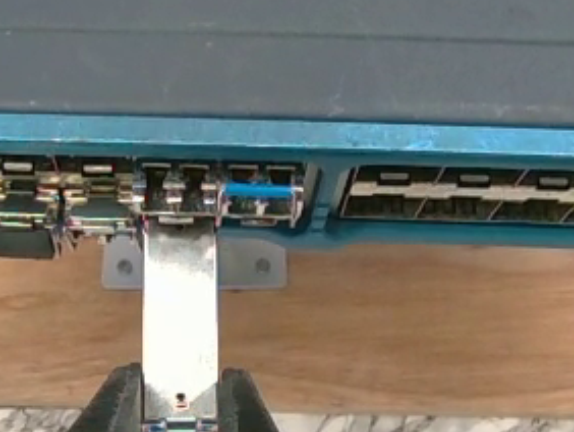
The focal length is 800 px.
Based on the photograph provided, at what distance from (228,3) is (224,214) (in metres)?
0.035

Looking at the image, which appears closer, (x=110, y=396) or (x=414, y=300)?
(x=110, y=396)

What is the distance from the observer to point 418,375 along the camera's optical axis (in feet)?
1.348

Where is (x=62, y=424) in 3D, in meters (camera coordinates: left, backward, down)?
(0.118, -0.402, 0.109)

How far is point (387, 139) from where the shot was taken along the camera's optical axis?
0.127 meters

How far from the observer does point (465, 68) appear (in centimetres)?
13.4

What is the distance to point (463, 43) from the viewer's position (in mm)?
136

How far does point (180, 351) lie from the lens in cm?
13.9

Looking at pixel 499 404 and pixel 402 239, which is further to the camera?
pixel 499 404

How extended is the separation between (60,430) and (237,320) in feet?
0.358

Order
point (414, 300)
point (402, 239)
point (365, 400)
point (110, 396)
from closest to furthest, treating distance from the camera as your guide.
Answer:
point (110, 396), point (402, 239), point (365, 400), point (414, 300)

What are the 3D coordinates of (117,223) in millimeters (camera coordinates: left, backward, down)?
(31, -143, 1)

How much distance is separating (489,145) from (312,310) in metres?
0.304

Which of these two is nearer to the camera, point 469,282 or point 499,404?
point 499,404

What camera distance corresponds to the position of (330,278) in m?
0.435

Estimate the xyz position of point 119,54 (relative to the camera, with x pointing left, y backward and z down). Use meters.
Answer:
(0.027, -0.130, -0.026)

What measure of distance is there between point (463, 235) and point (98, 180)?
2.84 inches

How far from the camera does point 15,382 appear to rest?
0.400 m

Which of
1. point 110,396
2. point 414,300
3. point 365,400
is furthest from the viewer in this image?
point 414,300

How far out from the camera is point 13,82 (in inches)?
4.96

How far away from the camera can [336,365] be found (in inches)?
16.21

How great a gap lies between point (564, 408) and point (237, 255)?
7.31 inches
